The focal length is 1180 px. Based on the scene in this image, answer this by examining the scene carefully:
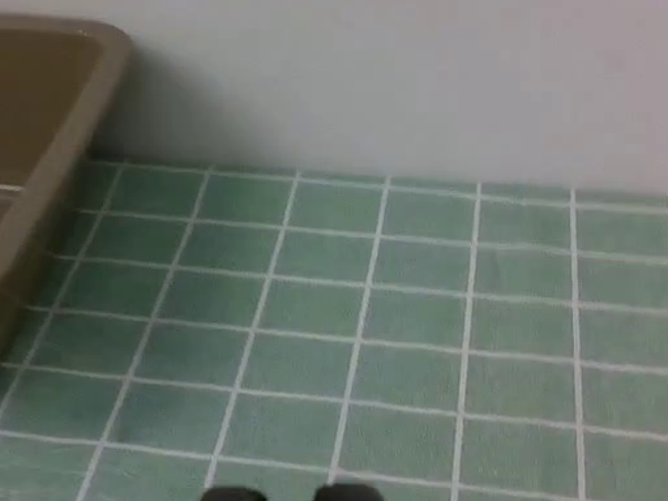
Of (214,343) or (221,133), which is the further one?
(221,133)

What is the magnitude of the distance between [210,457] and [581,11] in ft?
0.902

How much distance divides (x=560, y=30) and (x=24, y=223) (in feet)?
0.911

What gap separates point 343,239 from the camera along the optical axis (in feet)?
1.956

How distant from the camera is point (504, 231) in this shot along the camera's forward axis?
1.971 ft

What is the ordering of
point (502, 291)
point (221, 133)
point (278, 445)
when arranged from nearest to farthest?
point (278, 445) → point (502, 291) → point (221, 133)

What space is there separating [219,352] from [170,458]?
0.066m

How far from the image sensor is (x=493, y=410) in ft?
1.637

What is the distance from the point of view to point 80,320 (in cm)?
54.8

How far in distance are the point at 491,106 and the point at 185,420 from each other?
23.5 cm

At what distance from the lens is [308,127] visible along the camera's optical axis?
634 millimetres

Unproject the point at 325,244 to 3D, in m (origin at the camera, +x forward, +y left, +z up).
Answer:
(0.594, 0.004, 0.003)

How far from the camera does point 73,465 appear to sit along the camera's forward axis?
1.556 ft

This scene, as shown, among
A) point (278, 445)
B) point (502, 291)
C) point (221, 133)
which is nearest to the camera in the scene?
point (278, 445)

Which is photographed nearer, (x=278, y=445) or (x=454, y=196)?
(x=278, y=445)

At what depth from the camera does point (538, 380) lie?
0.514m

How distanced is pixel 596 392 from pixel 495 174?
0.167m

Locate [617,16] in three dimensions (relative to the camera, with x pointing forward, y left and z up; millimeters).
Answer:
(572, -133, 110)

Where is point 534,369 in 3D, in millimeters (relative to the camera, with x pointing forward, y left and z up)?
(520, -87, -52)

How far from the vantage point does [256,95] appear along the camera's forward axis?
24.62 inches

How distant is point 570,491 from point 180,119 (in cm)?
29.8

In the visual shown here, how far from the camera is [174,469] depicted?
47.3 cm
